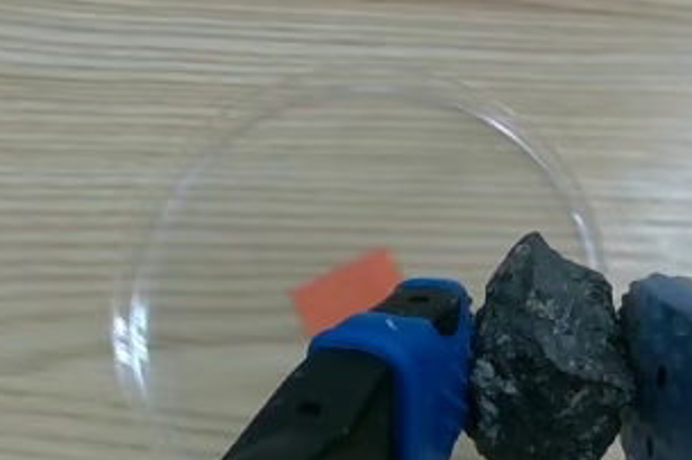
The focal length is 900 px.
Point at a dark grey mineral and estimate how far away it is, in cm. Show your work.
Location: (552, 384)
Opposite edges: (475, 323), (620, 417)
Apparent size = sqrt((620 - 475)**2 + (417 - 323)**2) = 173 px
Actual size ~ 2.6 cm
Distance from the camera = focal length * actual size / apparent size = 900 * 2.6 / 173 = 13.5 cm
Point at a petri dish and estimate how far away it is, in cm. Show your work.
Location: (334, 168)
Opposite edges: (111, 347), (532, 129)
Apparent size = sqrt((532 - 111)**2 + (347 - 129)**2) = 474 px
Actual size ~ 9.7 cm
Distance from the camera = focal length * actual size / apparent size = 900 * 9.7 / 474 = 18.4 cm
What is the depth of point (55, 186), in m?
0.188
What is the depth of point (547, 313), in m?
0.130
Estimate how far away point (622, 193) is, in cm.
18.2
